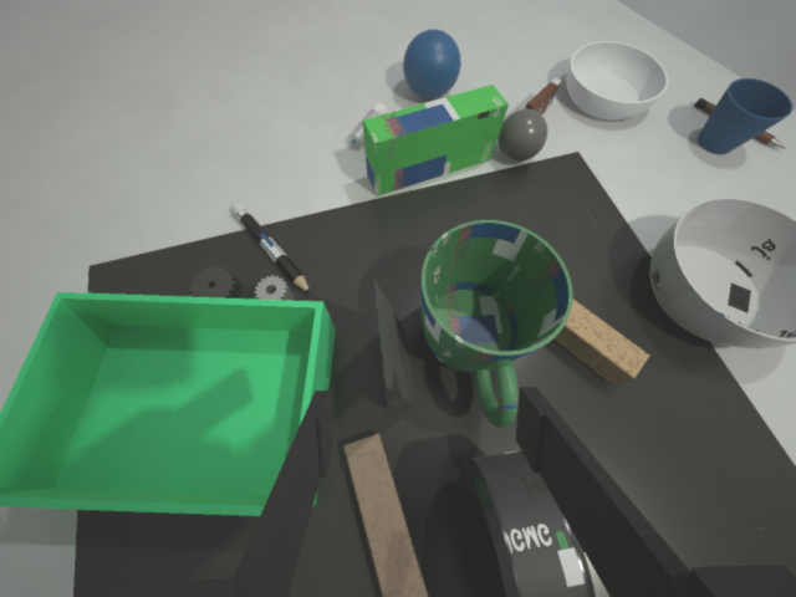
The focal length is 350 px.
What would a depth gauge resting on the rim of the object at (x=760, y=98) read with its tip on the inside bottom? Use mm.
42 mm

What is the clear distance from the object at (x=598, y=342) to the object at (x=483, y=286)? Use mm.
15 mm

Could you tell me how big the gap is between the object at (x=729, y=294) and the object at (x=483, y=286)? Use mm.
98 mm

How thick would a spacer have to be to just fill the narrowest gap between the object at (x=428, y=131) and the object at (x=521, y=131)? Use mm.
4 mm

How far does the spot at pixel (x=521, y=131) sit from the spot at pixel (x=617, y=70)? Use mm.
191 mm

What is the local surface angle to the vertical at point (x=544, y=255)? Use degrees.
3 degrees

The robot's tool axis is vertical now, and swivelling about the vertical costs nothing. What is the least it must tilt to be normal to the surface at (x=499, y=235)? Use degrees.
87 degrees

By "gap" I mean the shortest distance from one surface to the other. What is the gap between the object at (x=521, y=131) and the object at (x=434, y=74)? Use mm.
68 mm

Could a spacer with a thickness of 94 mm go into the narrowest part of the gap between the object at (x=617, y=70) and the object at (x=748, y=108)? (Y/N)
N

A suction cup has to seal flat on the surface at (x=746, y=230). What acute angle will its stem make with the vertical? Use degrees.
76 degrees

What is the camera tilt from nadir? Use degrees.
24 degrees

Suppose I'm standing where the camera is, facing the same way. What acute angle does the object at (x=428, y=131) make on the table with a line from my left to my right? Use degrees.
23 degrees

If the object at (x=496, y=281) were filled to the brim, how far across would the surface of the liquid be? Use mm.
79 mm

